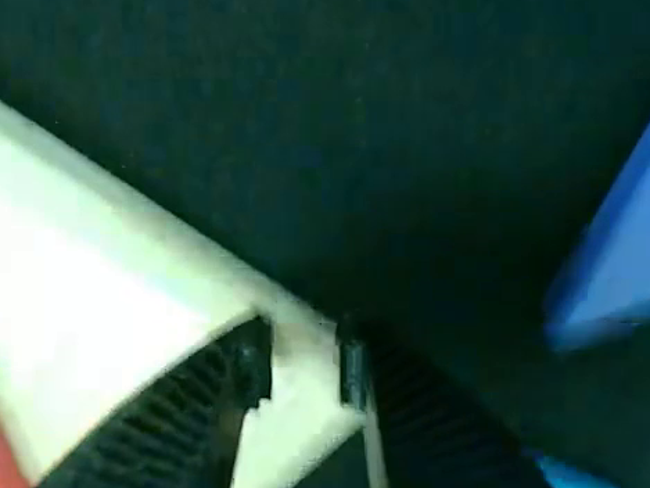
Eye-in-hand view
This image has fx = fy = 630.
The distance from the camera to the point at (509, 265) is 12.3 centimetres.
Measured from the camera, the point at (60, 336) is 13.4 centimetres away.
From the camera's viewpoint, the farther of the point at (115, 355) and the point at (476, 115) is the point at (115, 355).
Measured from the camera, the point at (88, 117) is 10.7 centimetres away.
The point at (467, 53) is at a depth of 10.2 centimetres.
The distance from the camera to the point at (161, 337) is 13.4 centimetres.
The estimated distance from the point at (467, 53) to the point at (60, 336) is 10.0 centimetres.
